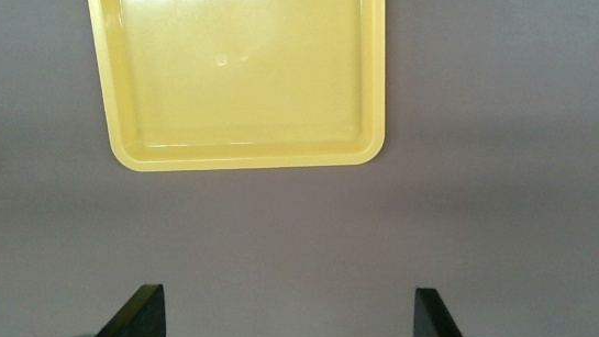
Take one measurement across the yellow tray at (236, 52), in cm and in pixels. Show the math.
Real span ≈ 33.5 cm
Edge pixels: (97, 58), (384, 47)
Span in the image = √((384 - 97)² + (58 - 47)²) = 287 px
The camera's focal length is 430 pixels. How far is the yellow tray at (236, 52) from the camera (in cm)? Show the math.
Distance from the camera = focal length · real span / span in the image = 430 · 33.5 / 287 = 50.2 cm
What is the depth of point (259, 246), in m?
0.58
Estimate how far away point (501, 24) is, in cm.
51.3
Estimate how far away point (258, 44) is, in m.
0.52
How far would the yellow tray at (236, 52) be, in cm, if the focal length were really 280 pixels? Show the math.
Distance from the camera = focal length · real span / span in the image = 280 · 33.5 / 287 = 32.7 cm
